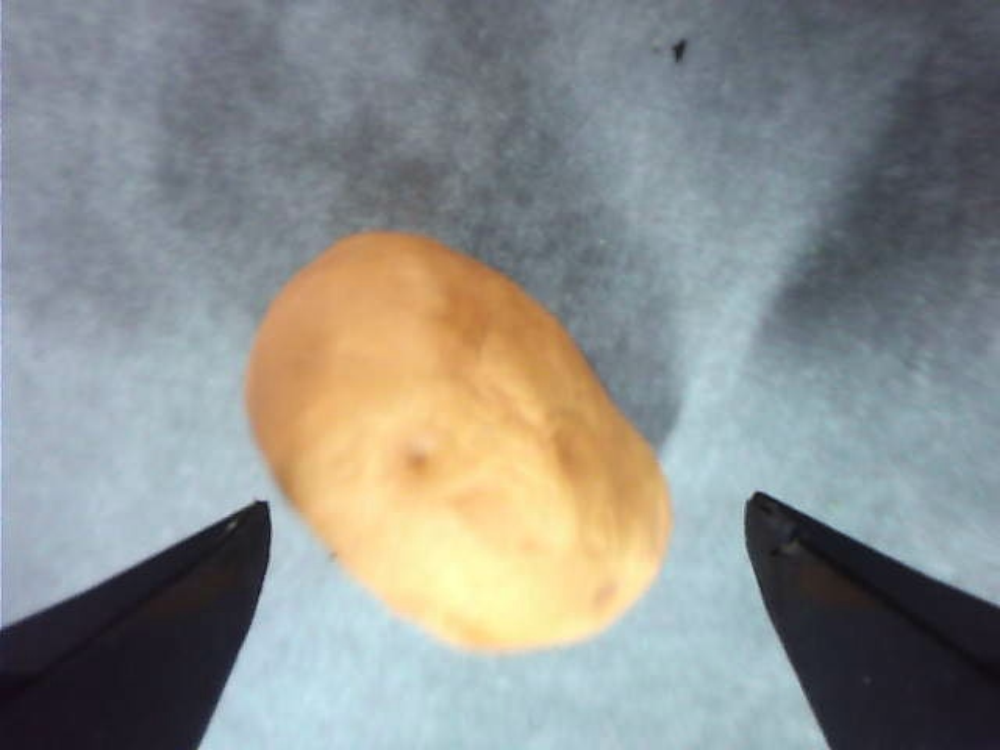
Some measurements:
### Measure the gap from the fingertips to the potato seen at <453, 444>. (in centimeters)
The fingertips are 2.7 centimeters from the potato seen at <453, 444>.

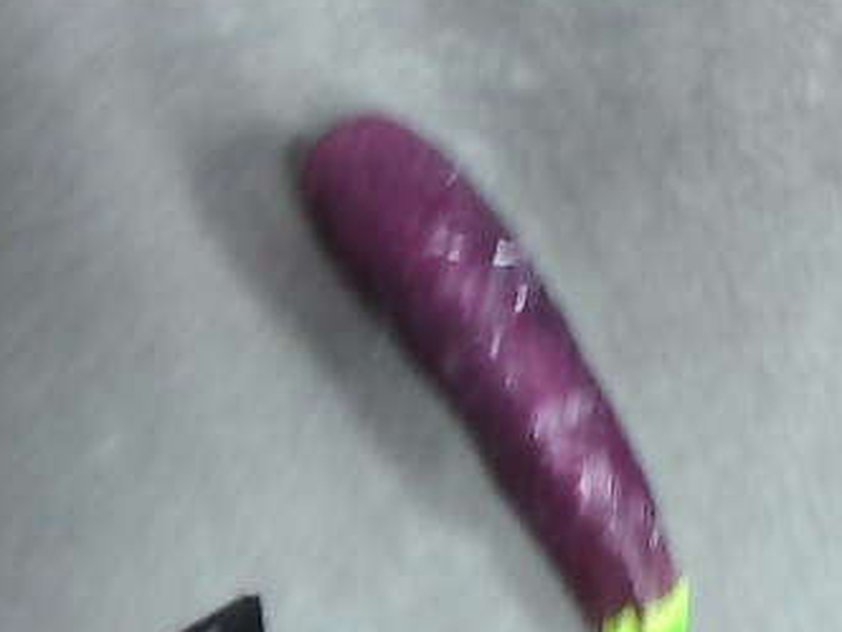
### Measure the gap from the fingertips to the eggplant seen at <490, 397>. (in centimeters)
The fingertips are 15.4 centimeters from the eggplant seen at <490, 397>.

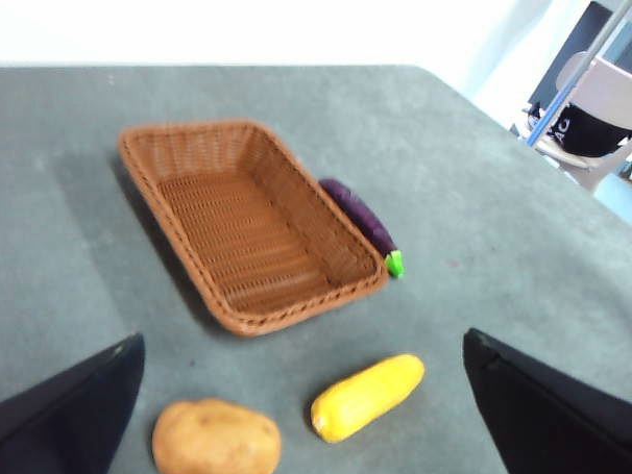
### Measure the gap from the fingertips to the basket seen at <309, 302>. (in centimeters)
The fingertips are 30.0 centimeters from the basket seen at <309, 302>.

